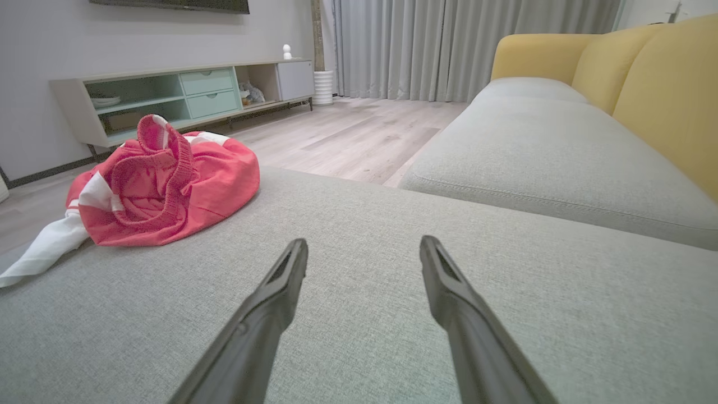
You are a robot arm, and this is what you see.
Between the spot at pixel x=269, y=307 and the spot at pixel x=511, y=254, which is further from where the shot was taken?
The spot at pixel x=511, y=254

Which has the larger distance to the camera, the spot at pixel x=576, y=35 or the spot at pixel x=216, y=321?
The spot at pixel x=576, y=35

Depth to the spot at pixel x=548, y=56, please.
Approximately 2.10 m

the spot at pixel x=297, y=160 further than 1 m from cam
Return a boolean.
True

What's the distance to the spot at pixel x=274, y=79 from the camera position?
Approximately 2.52 m

